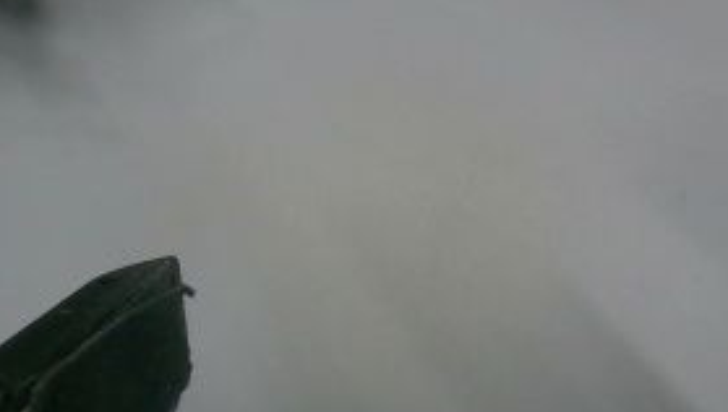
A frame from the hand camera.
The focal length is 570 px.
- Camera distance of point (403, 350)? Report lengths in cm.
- In camera coordinates, point (403, 350) has a depth of 18.0cm.
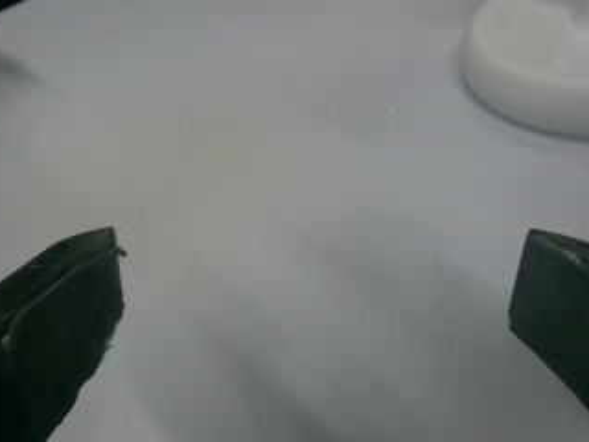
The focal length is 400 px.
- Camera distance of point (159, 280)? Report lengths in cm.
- In camera coordinates, point (159, 280) has a depth of 17.9cm.
